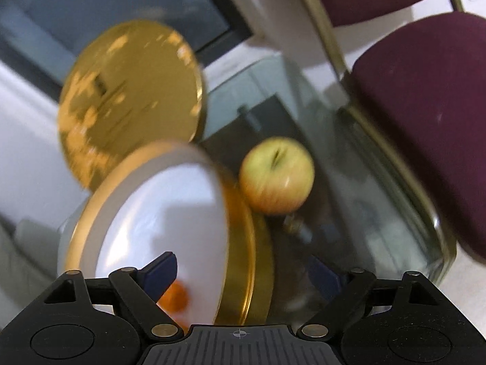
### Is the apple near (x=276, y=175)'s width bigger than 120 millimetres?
no

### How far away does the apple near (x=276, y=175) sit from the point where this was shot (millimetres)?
248

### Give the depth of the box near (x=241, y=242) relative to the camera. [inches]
9.0

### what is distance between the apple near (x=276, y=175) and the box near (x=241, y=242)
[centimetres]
7.4

